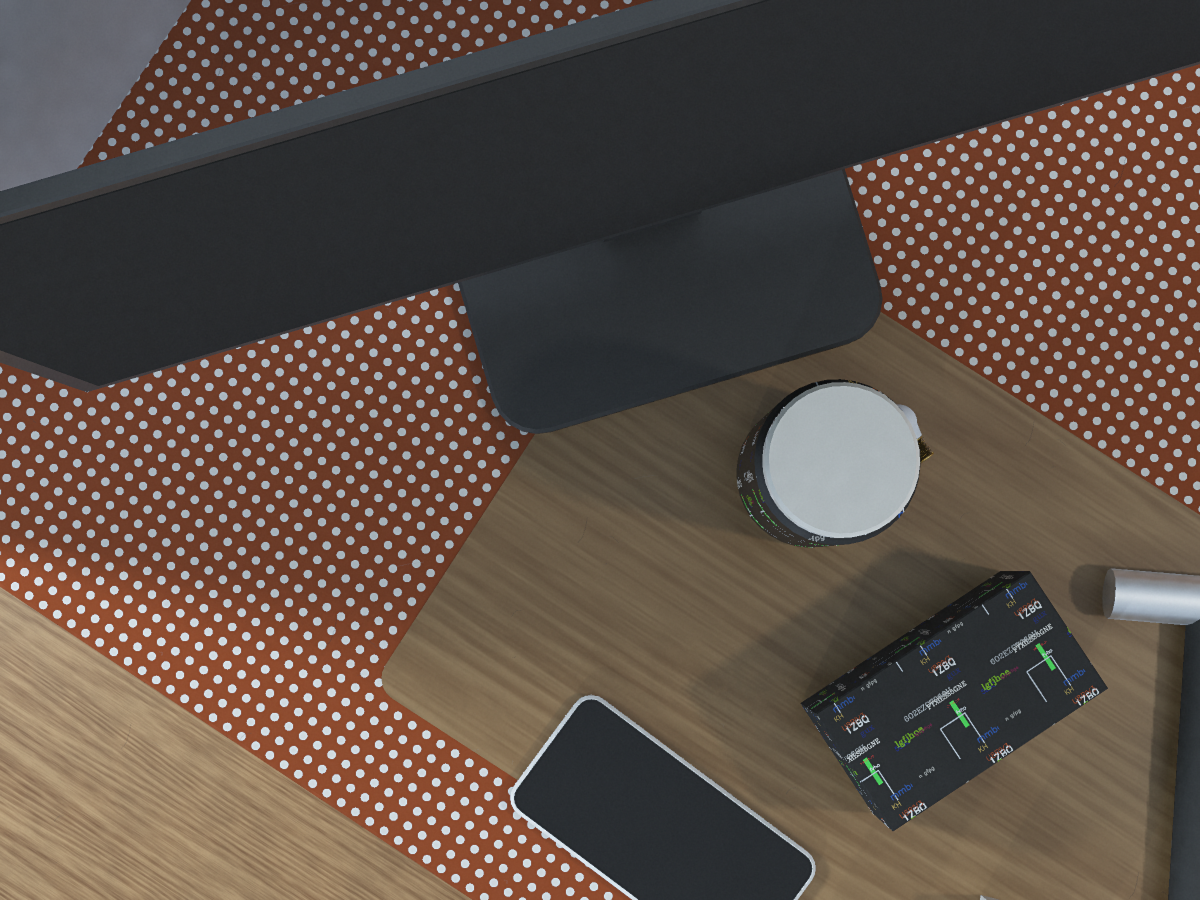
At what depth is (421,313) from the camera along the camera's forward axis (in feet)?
3.483

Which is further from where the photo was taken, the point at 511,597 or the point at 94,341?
the point at 511,597

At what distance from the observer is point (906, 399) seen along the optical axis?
1058mm

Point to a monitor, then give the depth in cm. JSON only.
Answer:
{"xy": [556, 185], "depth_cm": 81.3}

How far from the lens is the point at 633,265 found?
105.3cm

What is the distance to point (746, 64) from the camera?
0.699 m

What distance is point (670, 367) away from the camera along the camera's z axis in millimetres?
1049

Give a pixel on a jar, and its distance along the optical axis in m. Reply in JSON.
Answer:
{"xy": [829, 465], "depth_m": 0.908}

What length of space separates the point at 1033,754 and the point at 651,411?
0.910ft

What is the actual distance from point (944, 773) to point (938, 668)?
0.172ft

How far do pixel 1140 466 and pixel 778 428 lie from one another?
0.847 feet

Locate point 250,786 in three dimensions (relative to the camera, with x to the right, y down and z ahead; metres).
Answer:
(-0.323, 0.311, 1.790)

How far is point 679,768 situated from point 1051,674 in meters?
0.203

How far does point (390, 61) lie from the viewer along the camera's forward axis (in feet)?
3.511

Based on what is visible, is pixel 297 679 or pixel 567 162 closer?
pixel 567 162

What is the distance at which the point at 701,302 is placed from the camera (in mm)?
1051

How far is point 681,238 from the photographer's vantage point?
1.054 metres

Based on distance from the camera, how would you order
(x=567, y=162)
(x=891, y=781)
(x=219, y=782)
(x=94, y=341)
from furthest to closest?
(x=219, y=782)
(x=891, y=781)
(x=94, y=341)
(x=567, y=162)

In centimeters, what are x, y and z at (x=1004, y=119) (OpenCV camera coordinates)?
(20.5, -16.8, 98.4)
